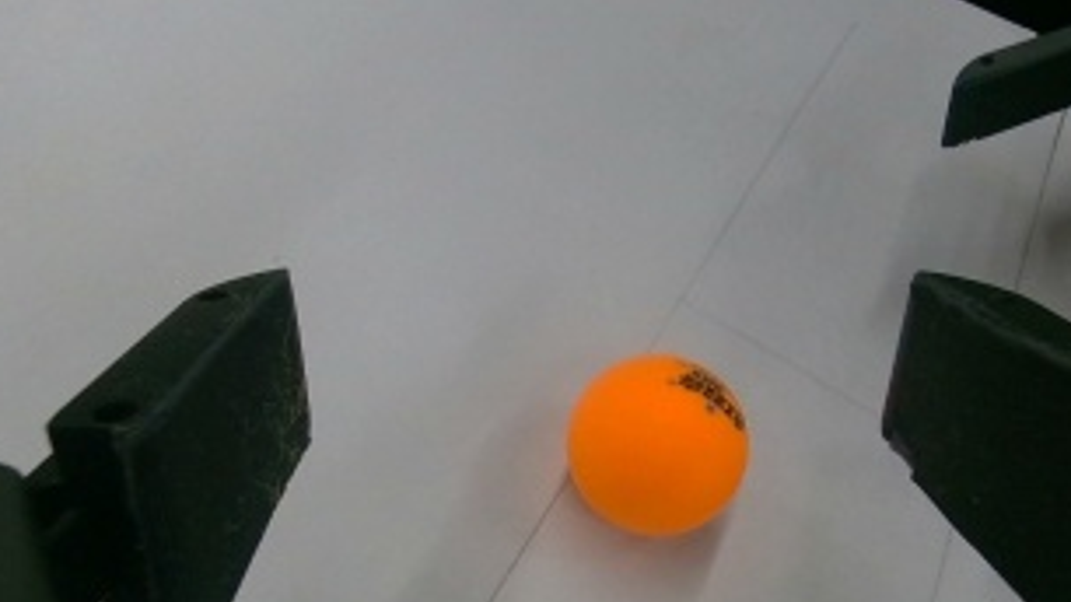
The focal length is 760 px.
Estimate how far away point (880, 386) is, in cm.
22.0
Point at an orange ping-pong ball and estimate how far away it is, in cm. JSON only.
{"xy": [659, 446], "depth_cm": 15.2}
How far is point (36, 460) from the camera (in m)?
0.162
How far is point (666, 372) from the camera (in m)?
0.159
